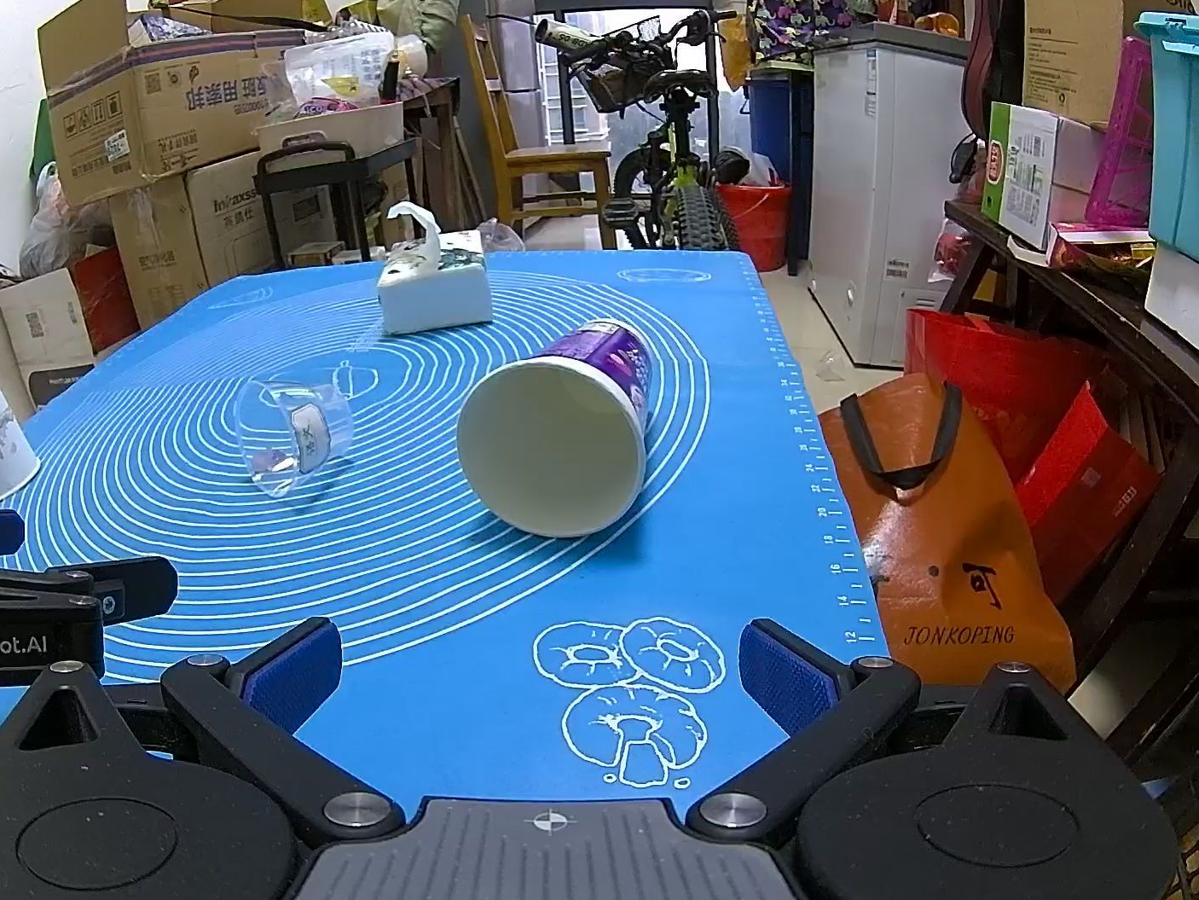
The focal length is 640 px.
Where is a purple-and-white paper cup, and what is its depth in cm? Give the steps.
Location: (553, 427)
Endpoints: (528, 358), (612, 522)
Span in pixels = sqrt((612 - 528)^2 + (522 - 358)^2) = 184 px
Real span: about 7.7 cm
Distance from the camera = focal length * real span / span in pixels = 640 * 7.7 / 184 = 26.8 cm
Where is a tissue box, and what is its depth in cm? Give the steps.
Location: (421, 296)
Endpoints: (377, 291), (487, 274)
Span in pixels = sqrt((487 - 377)^2 + (291 - 274)^2) = 111 px
Real span: about 9.0 cm
Distance from the camera = focal length * real span / span in pixels = 640 * 9.0 / 111 = 51.9 cm
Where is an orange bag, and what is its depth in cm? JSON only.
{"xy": [942, 531], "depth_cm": 55.4}
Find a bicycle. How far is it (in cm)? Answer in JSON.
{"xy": [601, 61], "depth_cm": 123.2}
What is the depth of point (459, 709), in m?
0.212
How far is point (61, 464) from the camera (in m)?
0.390
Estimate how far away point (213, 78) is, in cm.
80.0
